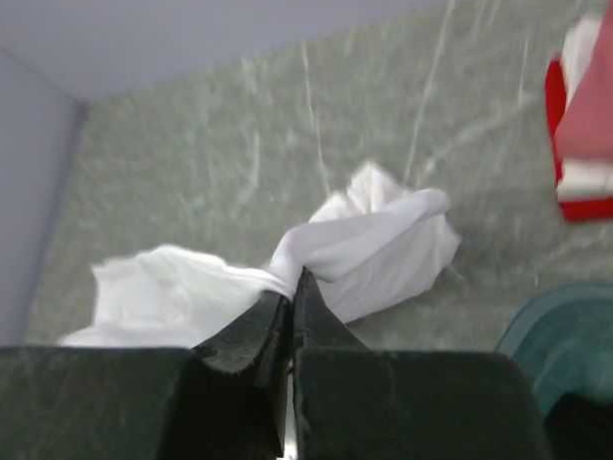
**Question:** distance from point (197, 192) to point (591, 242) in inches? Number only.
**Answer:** 21.5

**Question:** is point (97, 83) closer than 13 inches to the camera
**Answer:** No.

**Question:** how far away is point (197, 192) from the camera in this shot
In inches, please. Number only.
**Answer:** 25.9

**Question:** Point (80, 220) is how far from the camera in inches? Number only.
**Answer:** 30.0

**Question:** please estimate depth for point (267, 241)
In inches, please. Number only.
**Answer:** 22.5

